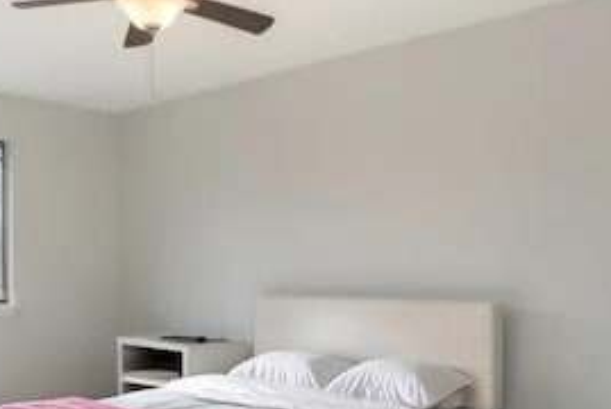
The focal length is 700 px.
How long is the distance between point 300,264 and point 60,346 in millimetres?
2060

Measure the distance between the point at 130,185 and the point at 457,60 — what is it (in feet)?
9.45

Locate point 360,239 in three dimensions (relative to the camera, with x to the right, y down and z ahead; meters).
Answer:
(0.31, 0.22, 4.15)

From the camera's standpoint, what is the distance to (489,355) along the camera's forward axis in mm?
3445

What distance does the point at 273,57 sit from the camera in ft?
14.2

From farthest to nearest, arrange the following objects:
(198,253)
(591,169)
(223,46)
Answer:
(198,253) → (223,46) → (591,169)

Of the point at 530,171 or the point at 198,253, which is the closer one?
the point at 530,171

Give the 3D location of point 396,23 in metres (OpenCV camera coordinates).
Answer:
(0.46, -0.93, 3.76)

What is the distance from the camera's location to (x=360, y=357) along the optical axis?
12.6ft

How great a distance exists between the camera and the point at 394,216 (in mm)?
4019

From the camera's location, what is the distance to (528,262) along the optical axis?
3543 millimetres

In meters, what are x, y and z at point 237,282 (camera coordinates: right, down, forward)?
(-0.48, 0.55, 4.79)

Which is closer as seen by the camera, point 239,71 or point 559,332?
point 559,332

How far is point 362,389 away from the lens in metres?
3.43

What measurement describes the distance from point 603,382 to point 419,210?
4.16 ft

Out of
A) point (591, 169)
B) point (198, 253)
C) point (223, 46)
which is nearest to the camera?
point (591, 169)

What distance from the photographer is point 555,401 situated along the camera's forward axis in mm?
3412

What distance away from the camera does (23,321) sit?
192 inches

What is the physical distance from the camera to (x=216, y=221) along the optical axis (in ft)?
16.2

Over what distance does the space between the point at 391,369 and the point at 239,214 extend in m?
1.79

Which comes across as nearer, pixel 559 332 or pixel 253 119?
pixel 559 332

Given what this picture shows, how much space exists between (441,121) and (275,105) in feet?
4.01

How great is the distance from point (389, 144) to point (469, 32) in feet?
2.35
